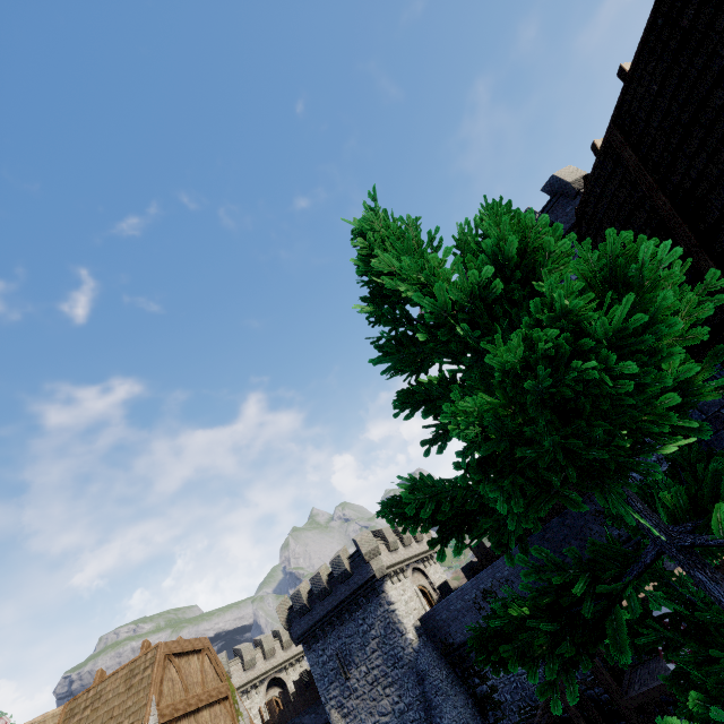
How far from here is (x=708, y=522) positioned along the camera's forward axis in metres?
2.25

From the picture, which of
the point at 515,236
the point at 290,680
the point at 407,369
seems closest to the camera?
the point at 515,236

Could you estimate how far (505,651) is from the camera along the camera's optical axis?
2656 millimetres

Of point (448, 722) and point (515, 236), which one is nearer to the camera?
point (515, 236)

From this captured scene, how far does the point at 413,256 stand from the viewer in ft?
12.2

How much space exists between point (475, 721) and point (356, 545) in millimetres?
12278

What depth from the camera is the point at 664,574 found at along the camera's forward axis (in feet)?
12.0

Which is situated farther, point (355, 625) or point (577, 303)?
point (355, 625)

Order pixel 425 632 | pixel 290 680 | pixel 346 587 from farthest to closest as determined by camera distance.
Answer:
pixel 290 680, pixel 346 587, pixel 425 632

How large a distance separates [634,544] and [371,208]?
23305 mm

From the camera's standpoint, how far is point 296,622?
29828 millimetres

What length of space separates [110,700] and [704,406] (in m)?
16.0

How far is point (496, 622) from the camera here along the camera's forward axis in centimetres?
285

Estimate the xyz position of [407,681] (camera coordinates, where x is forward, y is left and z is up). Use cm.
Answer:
(2453, -310, -2166)

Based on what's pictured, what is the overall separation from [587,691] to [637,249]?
93.0ft

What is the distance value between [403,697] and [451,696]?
11.9 ft

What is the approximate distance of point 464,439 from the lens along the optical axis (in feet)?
5.61

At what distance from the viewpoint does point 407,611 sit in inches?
1043

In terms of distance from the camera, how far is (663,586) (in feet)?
11.6

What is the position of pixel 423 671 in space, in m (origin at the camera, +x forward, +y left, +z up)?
(23.98, -4.08, -20.50)

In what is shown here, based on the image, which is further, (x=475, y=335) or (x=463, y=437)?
(x=475, y=335)

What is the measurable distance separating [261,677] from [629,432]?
46.1 meters

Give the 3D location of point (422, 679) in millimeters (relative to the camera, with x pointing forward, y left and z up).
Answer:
(24016, -4015, -21051)
